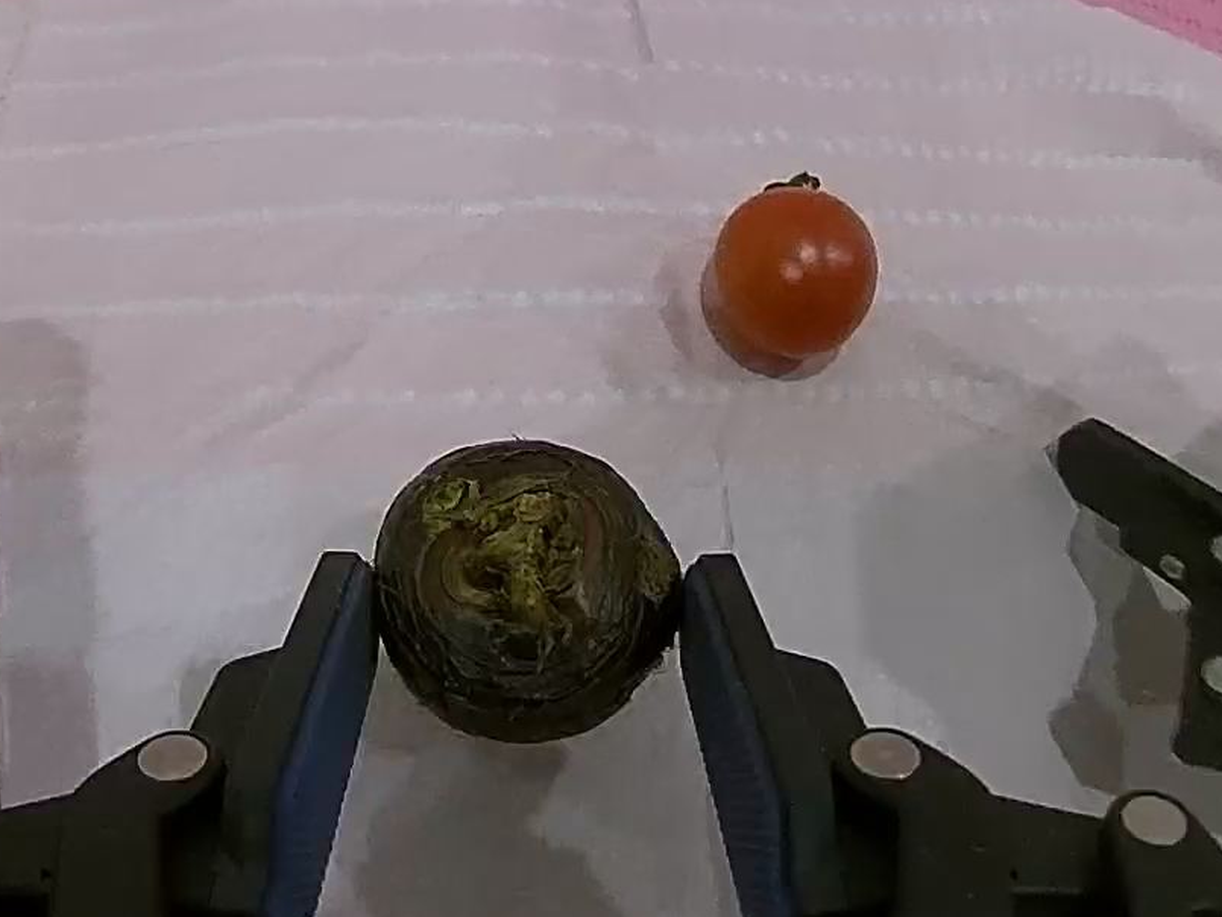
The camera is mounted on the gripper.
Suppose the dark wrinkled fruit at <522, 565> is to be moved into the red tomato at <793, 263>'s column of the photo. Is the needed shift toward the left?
no
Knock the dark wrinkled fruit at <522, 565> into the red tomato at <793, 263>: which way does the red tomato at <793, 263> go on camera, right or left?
right
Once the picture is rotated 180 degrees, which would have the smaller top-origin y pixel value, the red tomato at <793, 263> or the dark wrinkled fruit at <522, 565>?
the dark wrinkled fruit
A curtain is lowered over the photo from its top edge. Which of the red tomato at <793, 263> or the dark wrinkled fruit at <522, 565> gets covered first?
the red tomato
